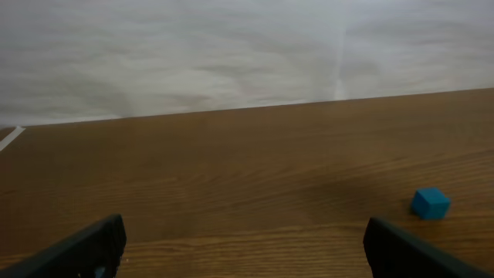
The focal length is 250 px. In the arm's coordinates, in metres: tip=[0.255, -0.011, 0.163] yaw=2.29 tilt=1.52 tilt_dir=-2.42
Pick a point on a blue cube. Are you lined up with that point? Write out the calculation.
Blue cube: pixel (430, 203)
Where the gripper would land if lowered straight down: below the image
Gap right in the image: about 0.205 m
Gap up in the image: about 0.166 m
Image right, in the arm's axes = (cos(yaw), sin(yaw)) = (cos(2.29), sin(2.29)) = (-0.659, 0.752)
Image up, in the arm's axes = (-sin(yaw), cos(yaw)) = (-0.752, -0.659)
Move = gap right * image right + gap up * image up = 0.205 * (-0.659, 0.752) + 0.166 * (-0.752, -0.659) = (-0.260, 0.045) m
Target = tip + move = (0.255, -0.011) + (-0.260, 0.045) = (-0.005, 0.034) m
Length of the move = sqrt((-0.260)^2 + 0.045^2) = 0.264 m
Lined up (within 0.02 m)? 0.264 >= 0.02, so no
